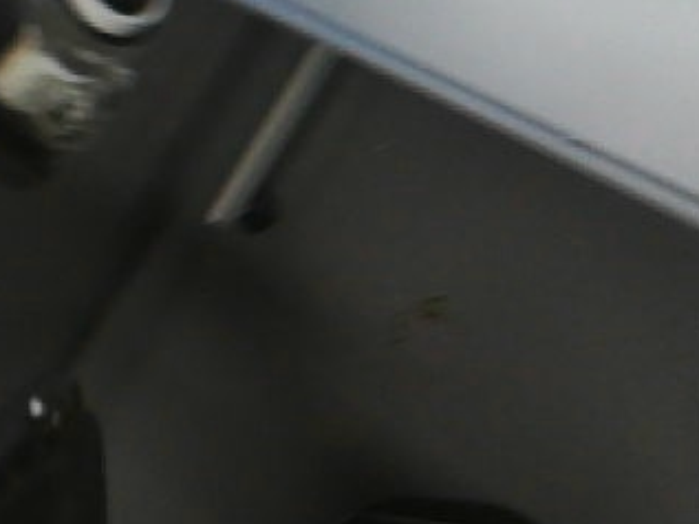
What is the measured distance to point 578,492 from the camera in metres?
1.10

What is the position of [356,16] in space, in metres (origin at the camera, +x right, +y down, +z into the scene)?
(0.003, -0.124, 0.540)

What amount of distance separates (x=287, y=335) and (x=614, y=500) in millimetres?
421

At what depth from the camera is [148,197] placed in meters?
1.39

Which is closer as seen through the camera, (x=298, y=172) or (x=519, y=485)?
(x=519, y=485)

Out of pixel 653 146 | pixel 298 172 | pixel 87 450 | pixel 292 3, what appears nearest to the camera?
pixel 87 450

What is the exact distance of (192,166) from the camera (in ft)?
4.62

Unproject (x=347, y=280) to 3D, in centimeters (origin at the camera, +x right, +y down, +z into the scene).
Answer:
(-0.2, 2.2, 128.2)

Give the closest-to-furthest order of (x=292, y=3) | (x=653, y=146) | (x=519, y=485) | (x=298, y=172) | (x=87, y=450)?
(x=87, y=450) → (x=653, y=146) → (x=292, y=3) → (x=519, y=485) → (x=298, y=172)

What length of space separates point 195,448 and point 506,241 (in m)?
0.44

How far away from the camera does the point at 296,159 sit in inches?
53.41

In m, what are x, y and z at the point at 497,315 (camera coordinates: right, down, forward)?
(0.161, 0.058, 1.188)

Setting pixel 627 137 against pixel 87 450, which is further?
pixel 627 137

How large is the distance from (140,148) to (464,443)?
20.93 inches

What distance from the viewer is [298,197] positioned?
4.398 ft

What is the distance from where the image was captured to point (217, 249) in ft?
4.50

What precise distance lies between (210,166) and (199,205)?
53 millimetres

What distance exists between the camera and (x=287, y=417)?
1275 mm

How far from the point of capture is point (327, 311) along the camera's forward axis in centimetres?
128.4

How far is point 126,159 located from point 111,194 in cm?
4.8

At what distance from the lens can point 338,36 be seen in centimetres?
55.5

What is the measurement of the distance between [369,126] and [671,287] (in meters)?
0.42
